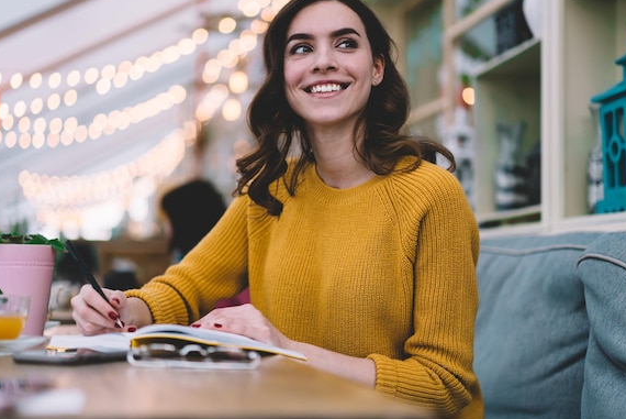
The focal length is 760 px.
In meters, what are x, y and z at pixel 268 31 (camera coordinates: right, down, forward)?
(-0.10, -0.39, 1.68)

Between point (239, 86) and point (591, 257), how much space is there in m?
4.12

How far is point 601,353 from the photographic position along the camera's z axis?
4.70ft

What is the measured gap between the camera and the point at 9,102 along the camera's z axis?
783cm

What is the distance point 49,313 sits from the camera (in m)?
1.62

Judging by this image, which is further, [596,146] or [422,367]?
[596,146]

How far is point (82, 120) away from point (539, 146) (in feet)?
27.1

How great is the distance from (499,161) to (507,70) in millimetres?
338

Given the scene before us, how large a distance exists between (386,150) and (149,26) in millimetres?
6563

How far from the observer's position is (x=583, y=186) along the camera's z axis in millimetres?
2171

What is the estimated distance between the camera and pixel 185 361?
32.9 inches

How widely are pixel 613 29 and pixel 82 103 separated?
8212mm

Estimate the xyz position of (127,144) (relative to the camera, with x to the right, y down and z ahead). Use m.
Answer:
(-3.28, -1.15, 13.43)

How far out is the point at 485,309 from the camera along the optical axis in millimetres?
2057

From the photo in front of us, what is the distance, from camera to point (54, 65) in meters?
7.38

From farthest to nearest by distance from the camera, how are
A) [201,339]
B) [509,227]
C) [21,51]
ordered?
1. [21,51]
2. [509,227]
3. [201,339]

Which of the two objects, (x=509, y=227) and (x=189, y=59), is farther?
(x=189, y=59)

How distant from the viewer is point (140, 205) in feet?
45.1

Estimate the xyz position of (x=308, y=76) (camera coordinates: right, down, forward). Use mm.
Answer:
(-10, -279, 1592)

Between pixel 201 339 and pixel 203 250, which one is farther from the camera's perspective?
pixel 203 250

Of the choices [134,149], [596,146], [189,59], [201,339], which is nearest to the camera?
[201,339]

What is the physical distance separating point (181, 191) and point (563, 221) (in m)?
1.69

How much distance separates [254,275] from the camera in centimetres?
162
